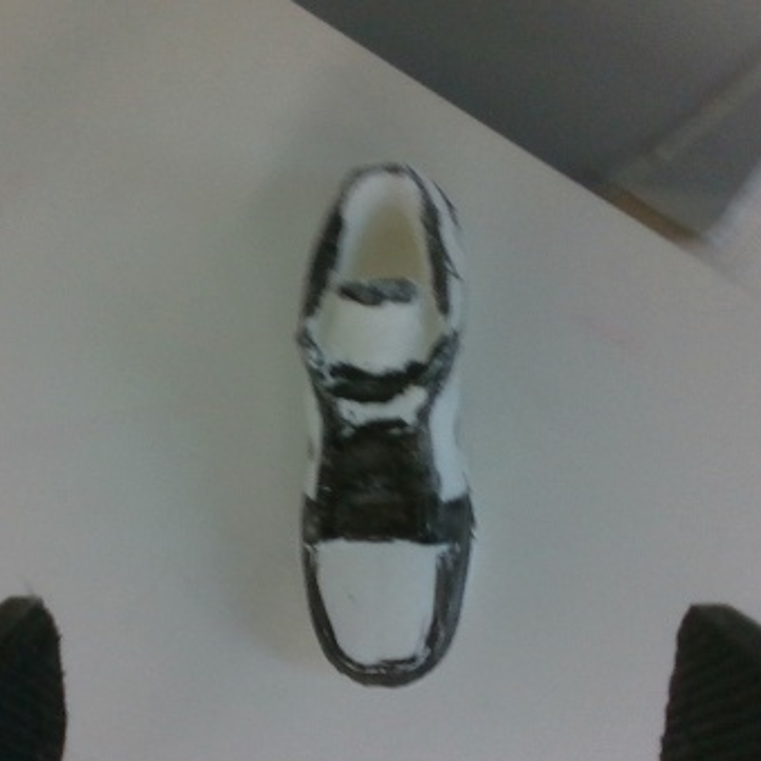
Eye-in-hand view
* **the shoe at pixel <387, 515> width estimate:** 0.044 meters
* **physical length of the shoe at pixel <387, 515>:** 0.159 meters
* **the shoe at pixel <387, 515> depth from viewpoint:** 0.304 meters
